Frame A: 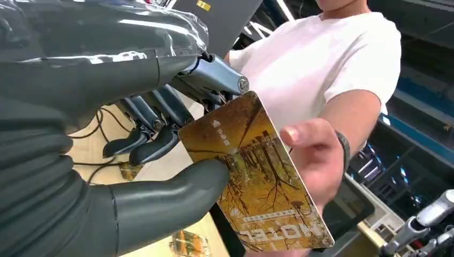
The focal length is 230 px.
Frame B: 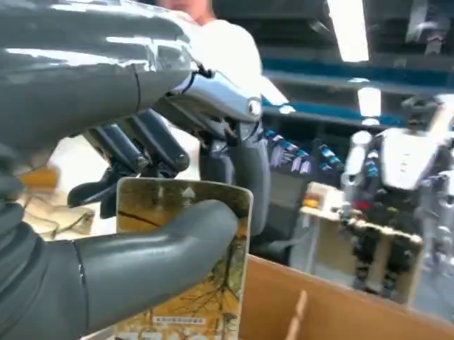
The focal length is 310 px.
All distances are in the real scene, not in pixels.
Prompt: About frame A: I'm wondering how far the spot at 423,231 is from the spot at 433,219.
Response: roughly 0.1 m

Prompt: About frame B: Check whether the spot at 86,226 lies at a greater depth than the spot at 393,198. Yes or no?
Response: no

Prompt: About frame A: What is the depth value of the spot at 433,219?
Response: roughly 1.4 m

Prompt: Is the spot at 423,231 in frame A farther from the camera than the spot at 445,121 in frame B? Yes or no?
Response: no

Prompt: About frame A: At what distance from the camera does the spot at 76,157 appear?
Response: roughly 0.4 m

